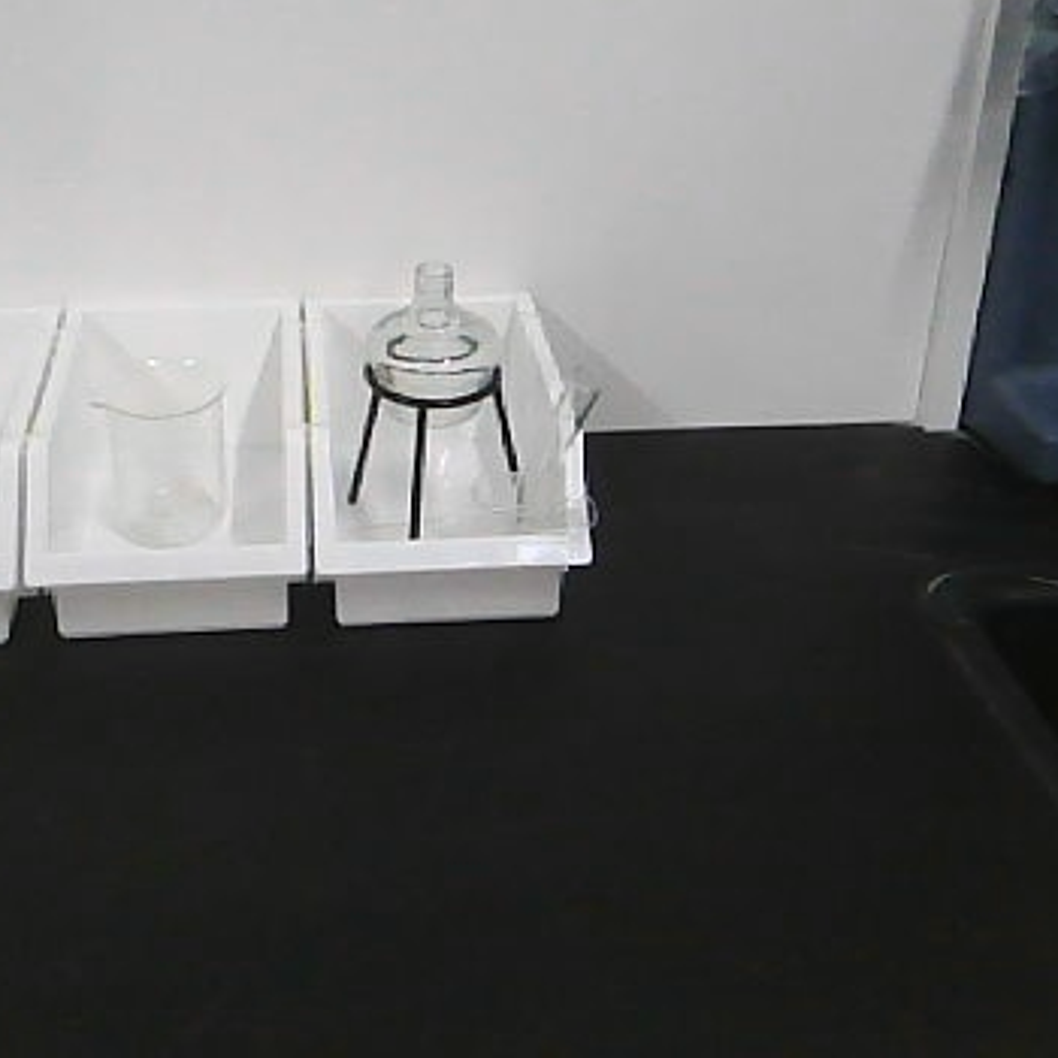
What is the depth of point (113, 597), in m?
0.828
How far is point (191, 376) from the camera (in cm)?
100.5
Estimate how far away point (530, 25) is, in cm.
93.9
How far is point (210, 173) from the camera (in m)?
0.963
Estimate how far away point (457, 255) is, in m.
1.002
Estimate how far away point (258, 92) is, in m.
0.946
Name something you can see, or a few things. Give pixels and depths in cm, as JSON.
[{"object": "round glass flask", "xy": [427, 364], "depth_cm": 87.3}, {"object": "black wire tripod stand", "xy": [421, 406], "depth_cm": 86.6}, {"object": "small glass beaker right bin", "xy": [551, 454], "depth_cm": 84.1}]
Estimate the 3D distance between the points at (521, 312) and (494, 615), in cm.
23.0
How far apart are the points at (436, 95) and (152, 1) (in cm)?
18.8
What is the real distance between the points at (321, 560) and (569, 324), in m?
0.292
